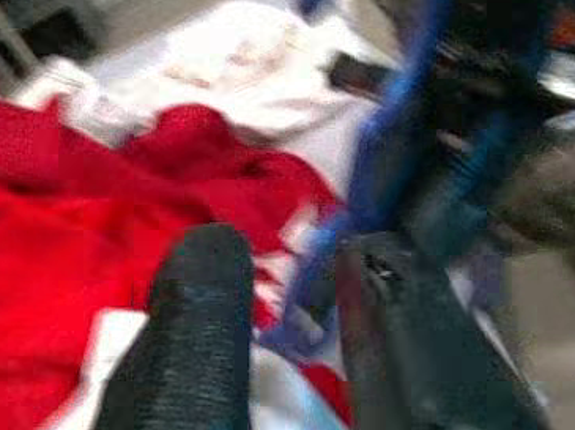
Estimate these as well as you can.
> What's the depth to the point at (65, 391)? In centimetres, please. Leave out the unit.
32.2
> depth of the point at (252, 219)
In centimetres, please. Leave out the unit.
39.4
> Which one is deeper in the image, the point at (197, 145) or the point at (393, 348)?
point at (197, 145)
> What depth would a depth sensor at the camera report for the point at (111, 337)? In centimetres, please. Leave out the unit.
31.5
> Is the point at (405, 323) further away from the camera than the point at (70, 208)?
no
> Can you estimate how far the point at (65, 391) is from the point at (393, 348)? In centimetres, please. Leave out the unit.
29.0
